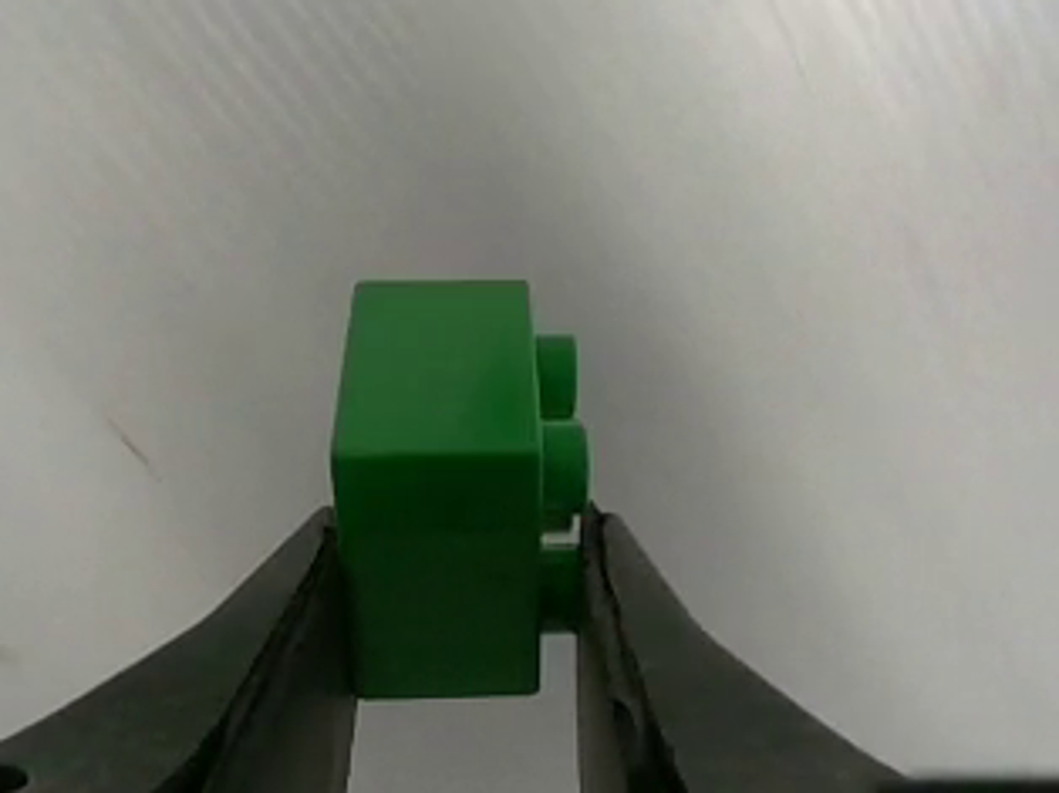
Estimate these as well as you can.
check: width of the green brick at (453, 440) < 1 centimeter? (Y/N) N.
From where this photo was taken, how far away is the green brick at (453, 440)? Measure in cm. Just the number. 12.4
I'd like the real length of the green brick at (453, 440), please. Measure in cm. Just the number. 4.3
